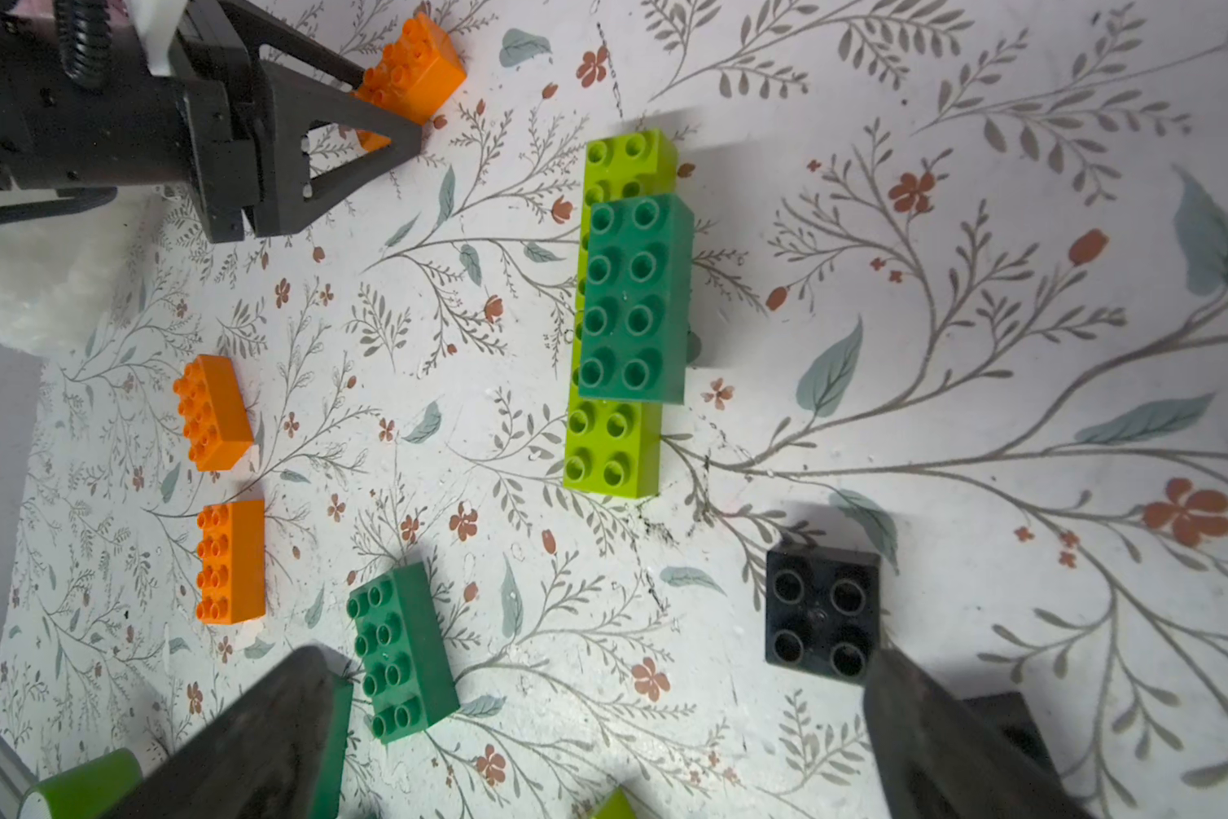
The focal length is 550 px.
<question>To move the orange brick @ (217, 431) onto the spot where the dark green lego brick @ (407, 679) is, which way and how far in camera left/right, up/down and forward/back?</question>
<answer>right by 15.0 centimeters, then down by 9.2 centimeters, then back by 9.4 centimeters</answer>
<question>Is the dark green lego brick @ (407, 679) narrow enough to fit between gripper fingers opened all the way to 9 centimeters? Return a boolean.</question>
<answer>true</answer>
